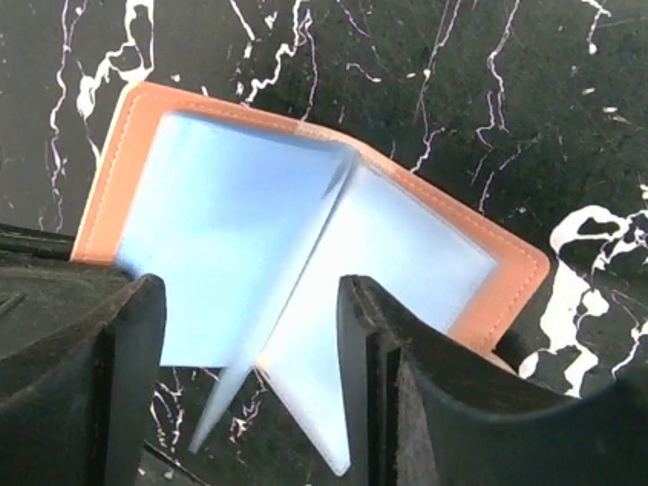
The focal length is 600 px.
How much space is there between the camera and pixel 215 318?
21.2 cm

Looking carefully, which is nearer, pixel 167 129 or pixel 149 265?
pixel 167 129

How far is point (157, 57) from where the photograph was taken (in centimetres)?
24.2

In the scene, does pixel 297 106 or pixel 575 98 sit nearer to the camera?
pixel 575 98

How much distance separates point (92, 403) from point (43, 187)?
250 mm

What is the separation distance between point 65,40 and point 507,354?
0.230 m

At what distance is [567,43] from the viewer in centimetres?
17.1

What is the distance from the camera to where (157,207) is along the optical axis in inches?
7.06

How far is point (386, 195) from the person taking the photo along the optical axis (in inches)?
7.91

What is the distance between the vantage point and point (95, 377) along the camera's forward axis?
0.093 metres

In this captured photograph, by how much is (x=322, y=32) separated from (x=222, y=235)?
0.254 feet

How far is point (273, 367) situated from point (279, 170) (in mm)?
89

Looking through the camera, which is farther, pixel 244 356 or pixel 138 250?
pixel 244 356

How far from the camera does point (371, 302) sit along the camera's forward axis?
130 mm

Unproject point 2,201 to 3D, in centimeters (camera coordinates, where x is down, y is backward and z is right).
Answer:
(-2.3, -33.1, -18.4)

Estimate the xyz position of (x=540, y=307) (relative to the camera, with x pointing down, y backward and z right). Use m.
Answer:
(0.021, -0.201, 0.070)

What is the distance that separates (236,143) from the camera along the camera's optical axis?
0.174 metres
